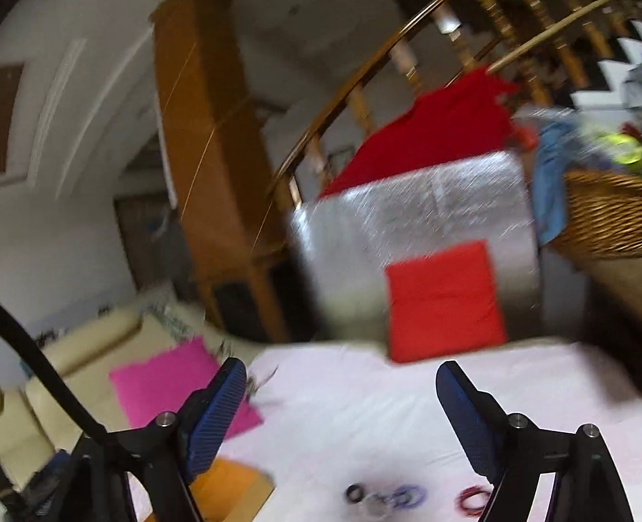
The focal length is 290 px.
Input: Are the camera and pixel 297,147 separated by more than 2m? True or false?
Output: false
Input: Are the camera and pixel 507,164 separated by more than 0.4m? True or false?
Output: true
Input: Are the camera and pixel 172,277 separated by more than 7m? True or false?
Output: false
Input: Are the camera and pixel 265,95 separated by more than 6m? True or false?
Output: false
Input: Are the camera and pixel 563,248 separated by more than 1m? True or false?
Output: false
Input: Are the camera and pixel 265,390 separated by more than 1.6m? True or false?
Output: false
